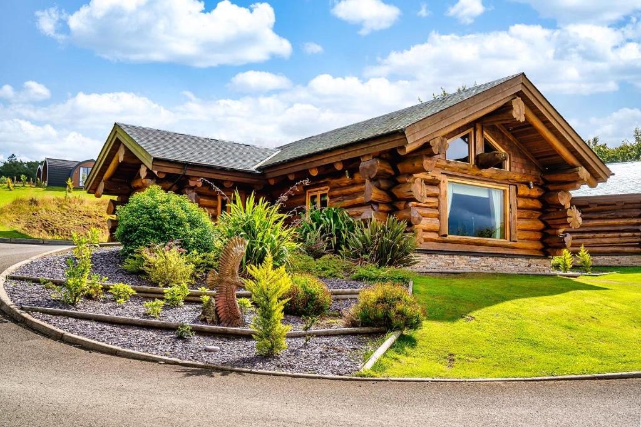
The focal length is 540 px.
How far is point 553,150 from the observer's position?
16.3 m

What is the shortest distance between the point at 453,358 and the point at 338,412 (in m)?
2.82

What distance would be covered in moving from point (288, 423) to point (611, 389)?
14.0 ft

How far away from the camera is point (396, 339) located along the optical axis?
26.1ft

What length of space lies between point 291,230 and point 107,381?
261 inches

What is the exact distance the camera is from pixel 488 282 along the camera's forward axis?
12547 mm

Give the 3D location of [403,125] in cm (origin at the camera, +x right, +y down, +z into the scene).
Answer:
(199, -212, 1284)

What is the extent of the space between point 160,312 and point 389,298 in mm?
3627

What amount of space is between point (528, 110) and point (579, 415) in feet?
38.0

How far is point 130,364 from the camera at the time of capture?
20.9ft

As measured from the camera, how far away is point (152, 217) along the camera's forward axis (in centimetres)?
1137

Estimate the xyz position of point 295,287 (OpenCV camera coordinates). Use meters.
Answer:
(-0.42, 1.27, 9.14)

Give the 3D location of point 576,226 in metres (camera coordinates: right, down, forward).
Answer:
(8.24, 0.40, 17.25)

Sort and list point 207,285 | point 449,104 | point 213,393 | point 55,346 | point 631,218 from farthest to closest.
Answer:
1. point 631,218
2. point 449,104
3. point 207,285
4. point 55,346
5. point 213,393

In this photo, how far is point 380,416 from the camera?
521 cm

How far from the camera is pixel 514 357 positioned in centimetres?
761

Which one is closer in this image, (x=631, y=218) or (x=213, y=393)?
(x=213, y=393)

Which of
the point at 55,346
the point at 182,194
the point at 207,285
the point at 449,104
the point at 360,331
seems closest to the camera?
the point at 55,346

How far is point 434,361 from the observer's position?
24.1ft

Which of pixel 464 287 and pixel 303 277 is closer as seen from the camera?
pixel 303 277

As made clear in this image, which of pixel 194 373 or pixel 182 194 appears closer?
pixel 194 373

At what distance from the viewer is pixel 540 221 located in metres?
17.2

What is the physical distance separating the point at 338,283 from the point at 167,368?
5.08 m
